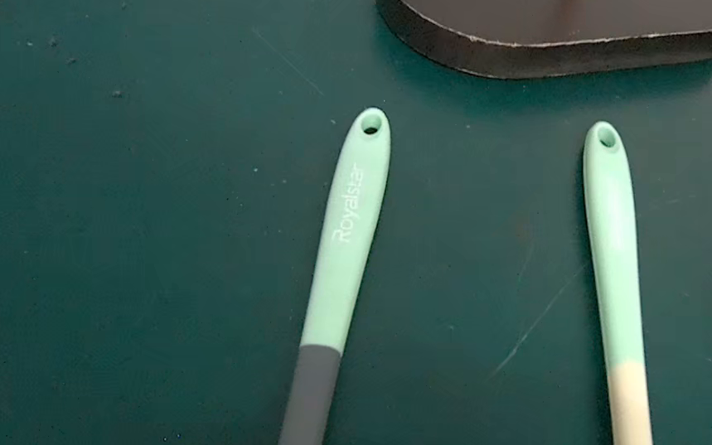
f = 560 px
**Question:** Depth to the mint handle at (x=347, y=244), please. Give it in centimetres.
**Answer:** 19.1

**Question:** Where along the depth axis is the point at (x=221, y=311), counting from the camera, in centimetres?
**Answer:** 18.4

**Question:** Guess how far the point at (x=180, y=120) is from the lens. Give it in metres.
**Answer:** 0.237

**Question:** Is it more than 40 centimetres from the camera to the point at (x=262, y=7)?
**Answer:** No.

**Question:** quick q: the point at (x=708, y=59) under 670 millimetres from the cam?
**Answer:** Yes.

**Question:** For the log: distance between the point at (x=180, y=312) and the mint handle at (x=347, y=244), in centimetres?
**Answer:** 5.5

